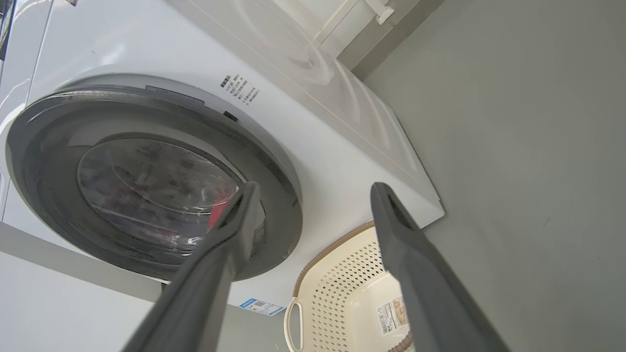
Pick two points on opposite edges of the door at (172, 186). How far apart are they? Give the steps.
Actual size ≈ 44.7 cm
Opposite edges: (7, 137), (301, 226)
Apparent size = sqrt((301 - 7)^2 + (226 - 137)^2) = 307 px
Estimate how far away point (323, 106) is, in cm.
45.5
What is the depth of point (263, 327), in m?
0.930
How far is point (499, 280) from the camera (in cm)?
45.7
